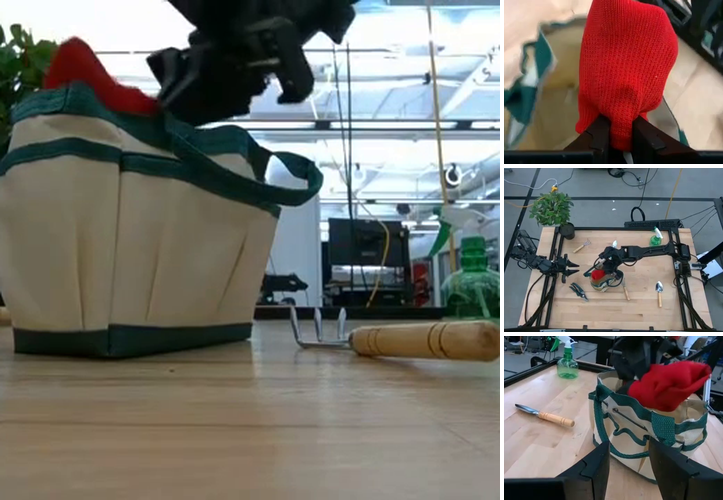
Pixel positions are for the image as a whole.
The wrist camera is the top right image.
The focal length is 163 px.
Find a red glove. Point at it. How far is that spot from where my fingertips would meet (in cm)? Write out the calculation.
Where the fingertips would meet: at (616, 116), depth ≈ 10.9 cm
Red glove: at (627, 63), depth ≈ 9.5 cm
Forward = object depth − fingertip depth = 9.5 − 10.9 = -1.4 cm
Right of the fingertips ≈ 0.5 cm
Down from the fingertips ≈ -3.3 cm
Distance = √(forward² + right² + down²) = √((-1.4)² + 0.5² + (-3.3)²) = 3.6 cm
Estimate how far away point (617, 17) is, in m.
0.097
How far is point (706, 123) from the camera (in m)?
0.322
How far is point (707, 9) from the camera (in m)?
0.172
